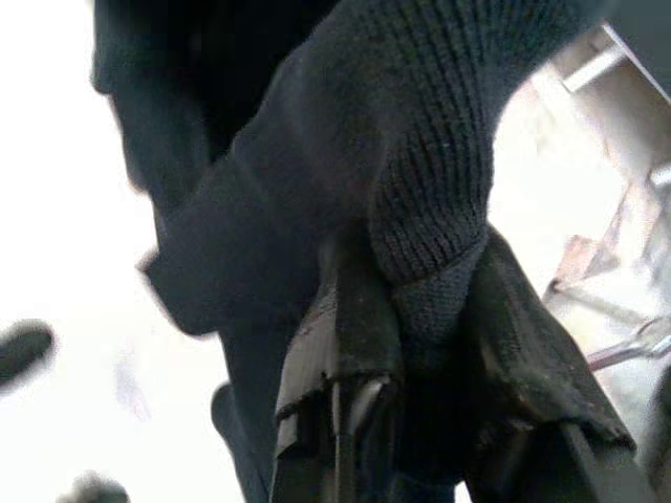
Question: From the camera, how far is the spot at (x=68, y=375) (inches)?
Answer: 24.0

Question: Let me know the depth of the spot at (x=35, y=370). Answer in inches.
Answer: 23.5

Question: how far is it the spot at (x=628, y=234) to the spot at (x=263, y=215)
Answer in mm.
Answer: 1291

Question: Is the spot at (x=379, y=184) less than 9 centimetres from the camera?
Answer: yes

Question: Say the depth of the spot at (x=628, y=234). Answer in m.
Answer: 1.126

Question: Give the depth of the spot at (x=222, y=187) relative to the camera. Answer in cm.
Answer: 11.7

